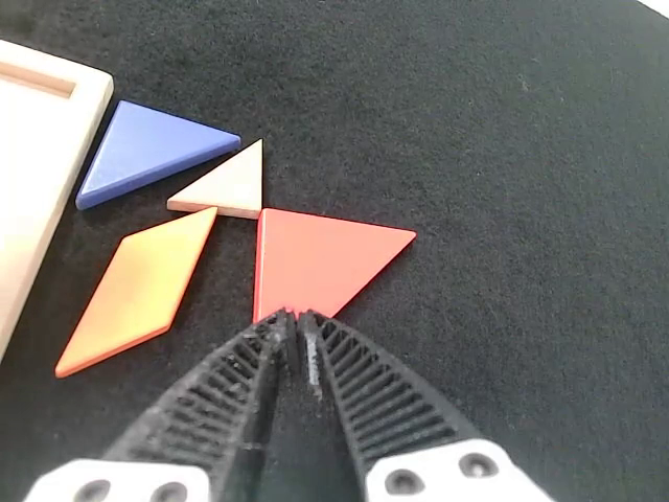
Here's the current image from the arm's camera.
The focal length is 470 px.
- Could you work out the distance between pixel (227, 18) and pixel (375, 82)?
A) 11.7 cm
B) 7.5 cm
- B) 7.5 cm
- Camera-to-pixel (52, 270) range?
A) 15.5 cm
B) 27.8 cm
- A) 15.5 cm
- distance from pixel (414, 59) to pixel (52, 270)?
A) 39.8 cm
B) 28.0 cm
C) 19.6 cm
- C) 19.6 cm
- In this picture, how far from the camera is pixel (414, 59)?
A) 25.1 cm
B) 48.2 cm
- A) 25.1 cm
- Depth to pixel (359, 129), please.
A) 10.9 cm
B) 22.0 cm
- B) 22.0 cm
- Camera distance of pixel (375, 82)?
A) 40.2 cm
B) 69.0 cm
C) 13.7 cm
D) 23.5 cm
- D) 23.5 cm
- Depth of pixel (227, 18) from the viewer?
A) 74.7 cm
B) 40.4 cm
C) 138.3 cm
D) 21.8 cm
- D) 21.8 cm
